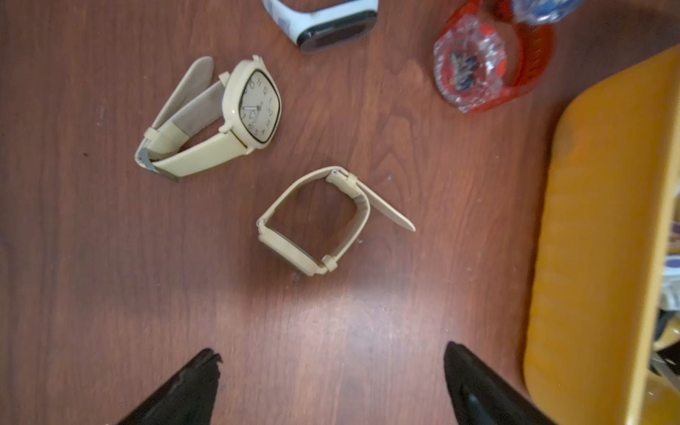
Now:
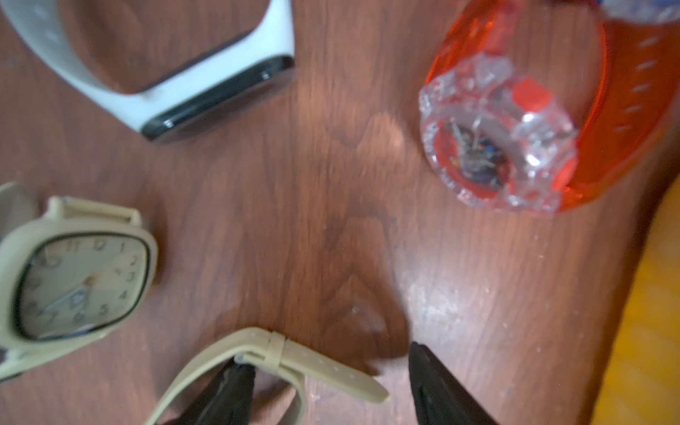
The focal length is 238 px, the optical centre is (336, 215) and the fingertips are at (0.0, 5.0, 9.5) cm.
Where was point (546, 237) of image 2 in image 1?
[499, 145]
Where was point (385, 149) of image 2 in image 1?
[413, 79]
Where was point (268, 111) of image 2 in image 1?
[353, 47]
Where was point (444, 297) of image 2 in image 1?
[443, 177]
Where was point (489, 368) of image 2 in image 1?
[470, 233]
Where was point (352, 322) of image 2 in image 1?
[387, 185]
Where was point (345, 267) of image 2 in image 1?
[386, 147]
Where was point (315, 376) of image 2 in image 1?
[375, 199]
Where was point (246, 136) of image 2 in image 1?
[339, 58]
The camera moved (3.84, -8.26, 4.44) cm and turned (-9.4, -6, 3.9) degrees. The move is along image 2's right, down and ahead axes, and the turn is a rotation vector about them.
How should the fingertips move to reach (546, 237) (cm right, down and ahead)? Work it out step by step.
In image 1: (499, 145)
Lens distortion: small
Corrected for the turn = (499, 145) rotated by (9.4, 6, -3.9) degrees = (545, 78)
Disparity in y = 78 - 237 = -159 px
Pixels from centre = 78 - 215 = -137 px
Depth = (focal length * move down - pixels from centre * move ahead) / disparity = (238 * (-8.26) - (-137) * 4.44) / (-159) = (-1965.88 - (-608.28)) / (-159) = -1357.6 / (-159) = 8.5 cm
Right of the camera = (x - centre x) * depth / focal length = (546 - 336) * 8.5 / 238 = 7.5 cm
Down from the camera = (y - centre y) * depth / focal length = (237 - 215) * 8.5 / 238 = 0.8 cm
From the fingertips = (right, down, depth) - fingertips = (7.5, 0.8, 8.5) - (0.0, 5.0, 9.5) = (7.5, -4.2, -1.0) cm
If I closed now, would that point be between the fingertips? no
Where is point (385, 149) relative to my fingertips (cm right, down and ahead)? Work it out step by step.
In image 1: (413, 79)
Lens distortion: small
Corrected for the turn = (413, 79) rotated by (9.4, 6, -3.9) degrees = (441, 7)
Disparity in y = 7 - 149 = -142 px
Pixels from centre = 7 - 215 = -208 px
Depth = (focal length * move down - pixels from centre * move ahead) / disparity = (238 * (-8.26) - (-208) * 4.44) / (-142) = (-1965.88 - (-923.52)) / (-142) = -1042.36 / (-142) = 7.3 cm
Right of the camera = (x - centre x) * depth / focal length = (385 - 336) * 7.3 / 238 = 1.5 cm
Down from the camera = (y - centre y) * depth / focal length = (149 - 215) * 7.3 / 238 = -2.0 cm
From the fingertips = (right, down, depth) - fingertips = (1.5, -2.0, 7.3) - (0.0, 5.0, 9.5) = (1.5, -7.0, -2.2) cm
If I closed now, would that point be between the fingertips? no
